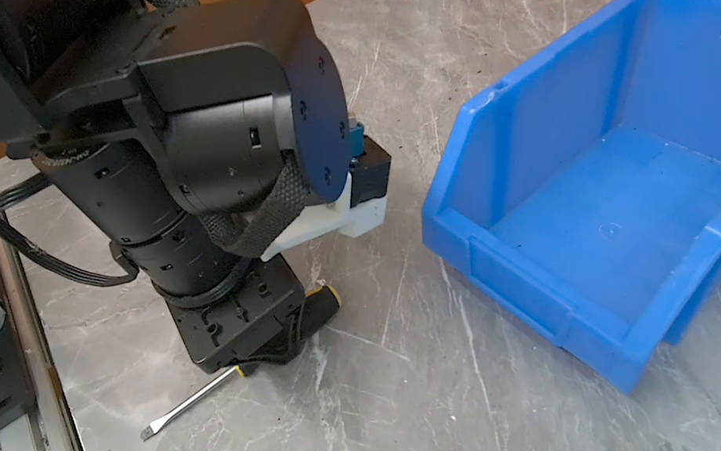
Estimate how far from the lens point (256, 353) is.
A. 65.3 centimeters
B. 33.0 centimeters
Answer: B. 33.0 centimeters
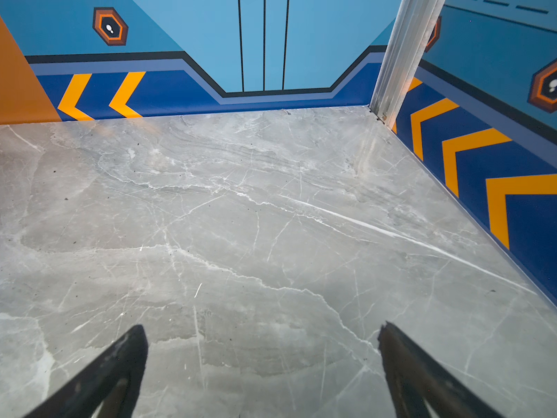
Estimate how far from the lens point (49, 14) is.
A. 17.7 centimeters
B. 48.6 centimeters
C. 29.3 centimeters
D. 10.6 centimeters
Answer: C. 29.3 centimeters
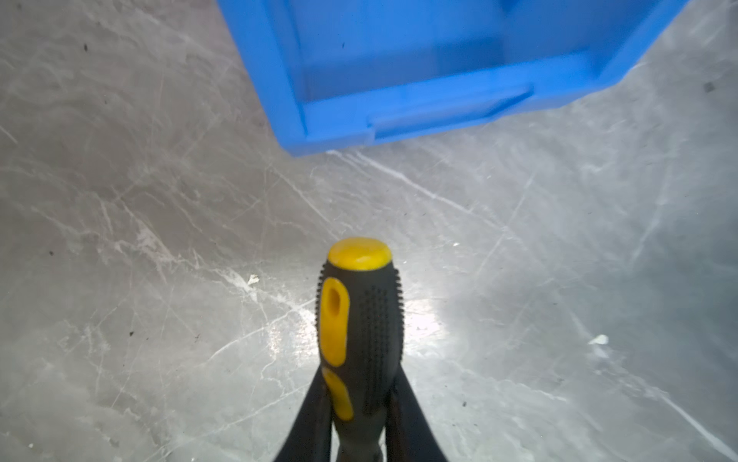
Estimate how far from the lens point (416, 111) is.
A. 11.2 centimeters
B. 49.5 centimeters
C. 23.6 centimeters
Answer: A. 11.2 centimeters
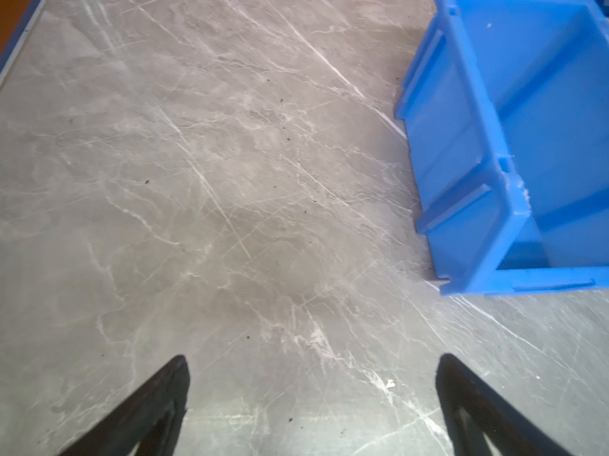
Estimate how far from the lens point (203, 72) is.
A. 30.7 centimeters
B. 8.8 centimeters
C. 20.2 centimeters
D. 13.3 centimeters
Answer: A. 30.7 centimeters
